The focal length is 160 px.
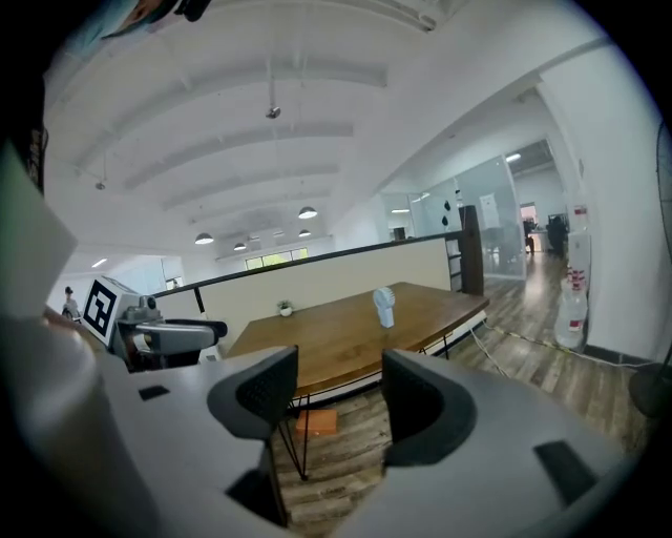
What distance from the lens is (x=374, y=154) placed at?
100.81 inches

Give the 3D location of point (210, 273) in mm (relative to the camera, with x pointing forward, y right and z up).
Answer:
(4950, -4722, -139)

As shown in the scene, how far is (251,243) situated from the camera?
18.289ft

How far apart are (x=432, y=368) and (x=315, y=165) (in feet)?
15.49

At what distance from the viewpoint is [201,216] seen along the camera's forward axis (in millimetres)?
4033

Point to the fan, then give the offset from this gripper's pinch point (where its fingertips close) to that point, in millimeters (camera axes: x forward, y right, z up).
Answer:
[385,306], offset (377, 159, -62)

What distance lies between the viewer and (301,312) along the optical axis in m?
0.83

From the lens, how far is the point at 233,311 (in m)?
0.80

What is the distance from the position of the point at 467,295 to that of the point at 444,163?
401.7 centimetres

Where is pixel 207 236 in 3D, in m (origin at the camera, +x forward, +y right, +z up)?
(3.606, -3.607, 0.915)

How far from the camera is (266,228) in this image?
5684 millimetres

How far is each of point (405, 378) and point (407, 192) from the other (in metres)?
4.92

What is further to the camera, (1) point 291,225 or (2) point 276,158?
(1) point 291,225

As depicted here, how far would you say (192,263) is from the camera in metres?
4.46

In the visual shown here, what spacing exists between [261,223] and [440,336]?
20.665 feet

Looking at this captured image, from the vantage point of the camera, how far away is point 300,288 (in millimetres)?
888

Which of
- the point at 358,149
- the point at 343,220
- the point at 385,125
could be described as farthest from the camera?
the point at 343,220
